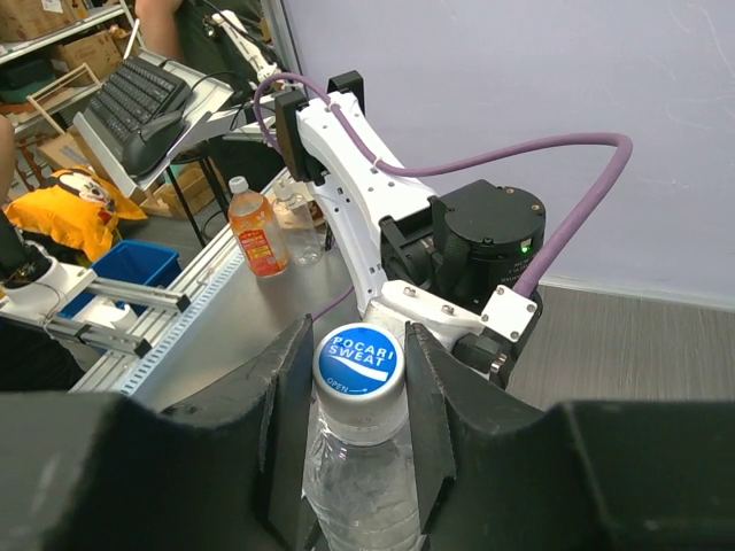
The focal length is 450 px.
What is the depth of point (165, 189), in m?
2.703
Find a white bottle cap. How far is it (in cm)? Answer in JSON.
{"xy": [358, 358], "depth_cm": 13.5}
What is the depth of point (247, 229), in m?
0.819
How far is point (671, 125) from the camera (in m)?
0.595
